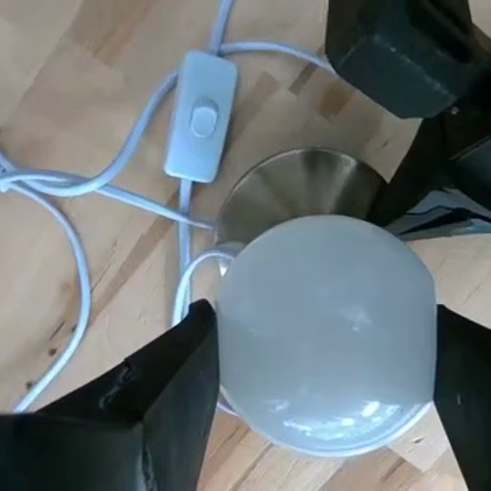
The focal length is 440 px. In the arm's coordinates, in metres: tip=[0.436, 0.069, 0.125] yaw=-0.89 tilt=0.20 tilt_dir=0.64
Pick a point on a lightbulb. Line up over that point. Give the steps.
Lightbulb: at (326, 295)
Where the gripper would land: (321, 322)
Gap right in the image ≈ 0.000 m
Gap up in the image ≈ 0.009 m
Image right, in the arm's axes = (cos(yaw), sin(yaw)) = (cos(-0.89), sin(-0.89)) = (0.629, -0.777)
Image up, in the arm's axes = (-sin(yaw), cos(yaw)) = (0.777, 0.629)
Move = gap right * image right + gap up * image up = 0.000 * (0.629, -0.777) + 0.009 * (0.777, 0.629) = (0.007, 0.006) m
New position = tip + move = (0.436, 0.069) + (0.007, 0.006) = (0.443, 0.075) m
Length of the move = sqrt(0.007^2 + 0.006^2) = 0.009 m
Already lined up (within 0.02 m)? 0.009 < 0.02, so yes
